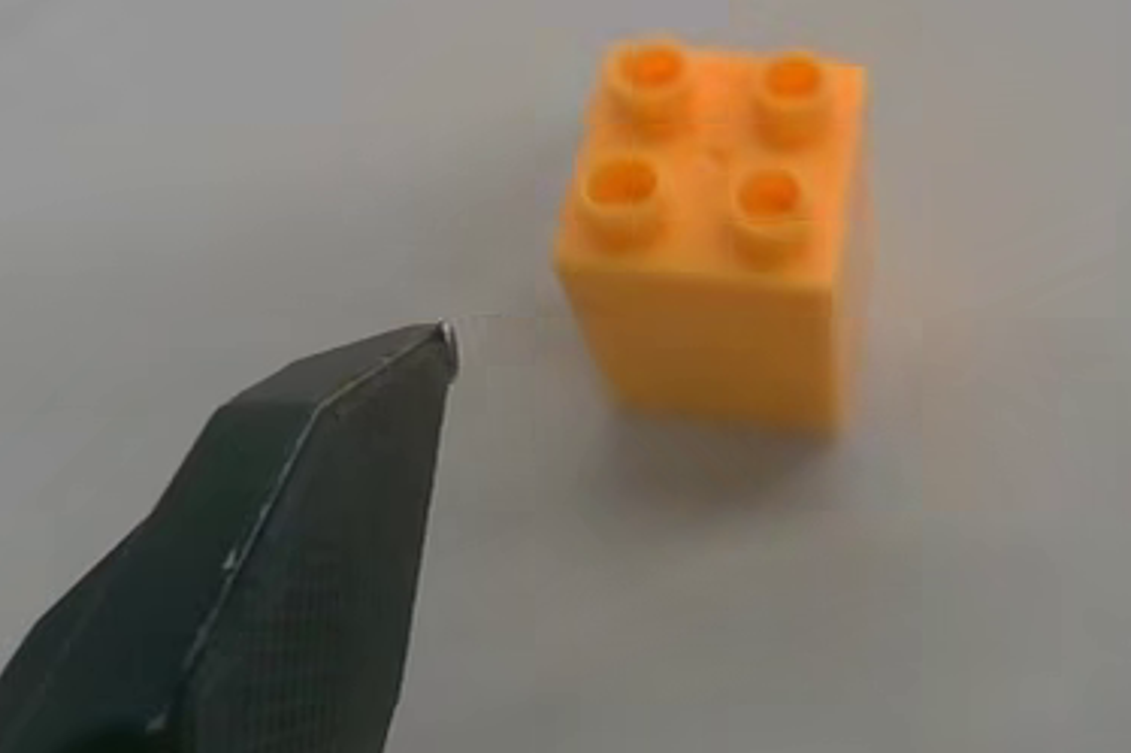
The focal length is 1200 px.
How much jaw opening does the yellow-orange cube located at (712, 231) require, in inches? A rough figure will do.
Around 1 in
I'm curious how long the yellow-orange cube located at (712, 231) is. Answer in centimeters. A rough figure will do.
Around 4 cm
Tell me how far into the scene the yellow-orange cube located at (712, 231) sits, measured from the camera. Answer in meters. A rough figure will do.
Around 0.12 m
